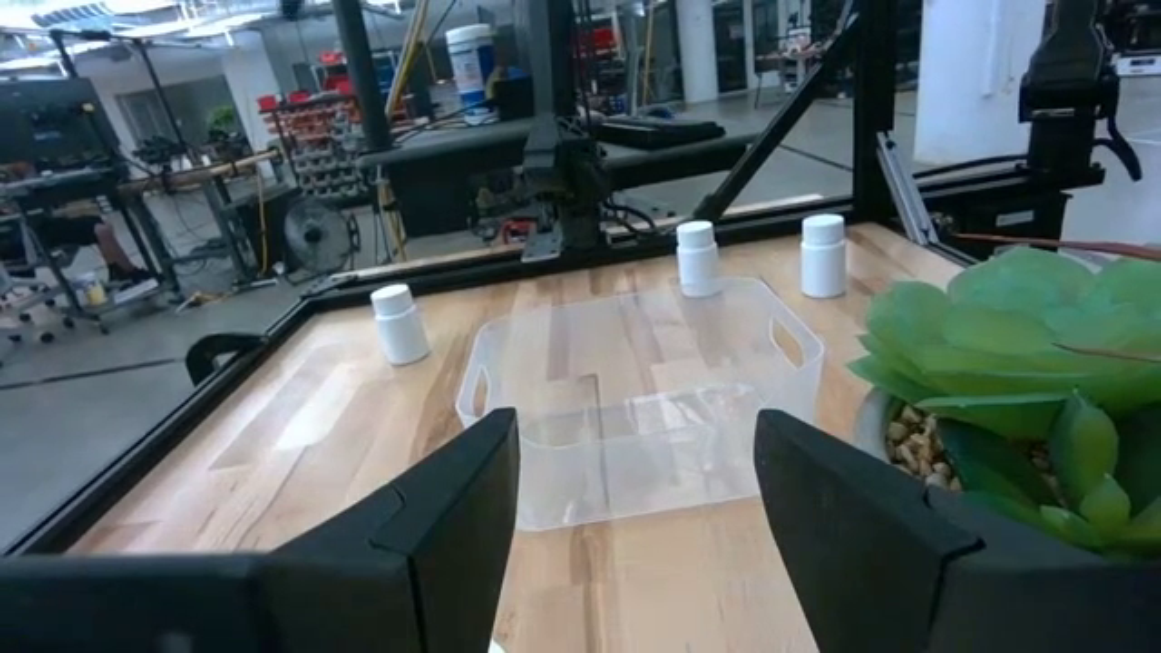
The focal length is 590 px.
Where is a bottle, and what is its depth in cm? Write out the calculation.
Pixel: (396, 314)
Edge pixels: (388, 287), (409, 362)
Size in pixels = sqrt((409 - 388)^2 + (362 - 287)^2) = 78 px
True size ≈ 8.3 cm
Distance = focal length * true size / size in pixels = 590 * 8.3 / 78 = 62.8 cm
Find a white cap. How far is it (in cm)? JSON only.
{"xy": [824, 227], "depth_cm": 62.6}
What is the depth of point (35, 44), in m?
3.29
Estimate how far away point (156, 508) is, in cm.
45.3
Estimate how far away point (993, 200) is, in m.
0.84
